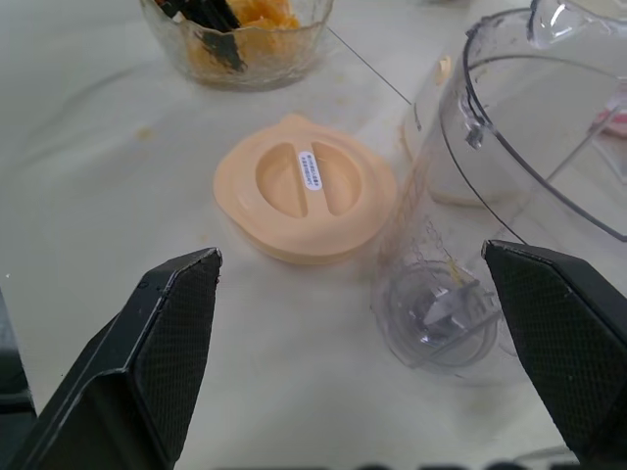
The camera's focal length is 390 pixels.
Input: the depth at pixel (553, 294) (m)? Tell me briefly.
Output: About 0.074 m.
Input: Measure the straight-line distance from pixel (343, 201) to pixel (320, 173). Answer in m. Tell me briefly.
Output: Straight line: 0.031 m.
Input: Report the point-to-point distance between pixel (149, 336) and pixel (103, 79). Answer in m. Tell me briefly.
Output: ~0.379 m
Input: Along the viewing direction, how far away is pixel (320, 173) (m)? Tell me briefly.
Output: About 0.314 m.
